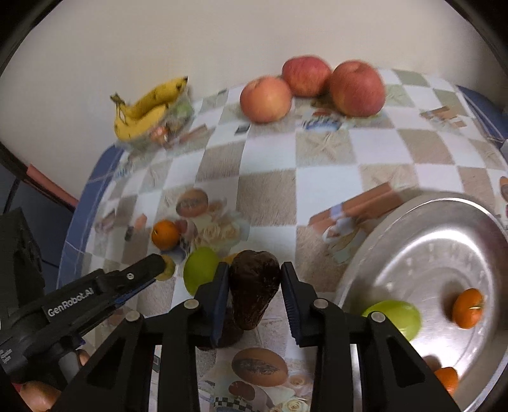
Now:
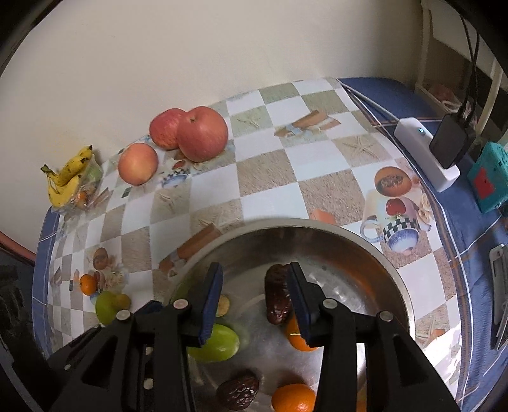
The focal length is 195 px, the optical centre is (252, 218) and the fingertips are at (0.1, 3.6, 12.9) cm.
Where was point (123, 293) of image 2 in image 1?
[232, 253]
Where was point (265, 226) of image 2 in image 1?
[454, 197]
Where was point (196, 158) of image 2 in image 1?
[353, 110]
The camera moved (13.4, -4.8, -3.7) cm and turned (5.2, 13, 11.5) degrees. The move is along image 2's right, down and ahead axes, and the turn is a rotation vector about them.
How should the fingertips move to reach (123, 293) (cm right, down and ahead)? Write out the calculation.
Match in image 1: (232, 253)
Lens distortion: too large to triangulate
Depth ≈ 21.0 cm
Right of the camera ≈ -17.9 cm
Down from the camera ≈ 10.4 cm
Offset = (right, down, depth) - fingertips = (-17.9, 10.4, 21.0) - (0.1, 3.6, 12.9) = (-18.0, 6.8, 8.1) cm
Would the fingertips close on that exact spot? no
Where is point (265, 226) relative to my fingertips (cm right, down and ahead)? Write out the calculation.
Match in image 1: (454, 197)
Lens distortion: too large to triangulate
Depth ≈ 17.7 cm
Right of the camera = (x - centre x) · depth / focal length = (265 - 252) · 17.7 / 195 = 1.2 cm
Down from the camera = (y - centre y) · depth / focal length = (226 - 218) · 17.7 / 195 = 0.7 cm
Offset = (right, down, depth) - fingertips = (1.2, 0.7, 17.7) - (0.1, 3.6, 12.9) = (1.1, -2.9, 4.8) cm
Would the fingertips close on that exact spot? no
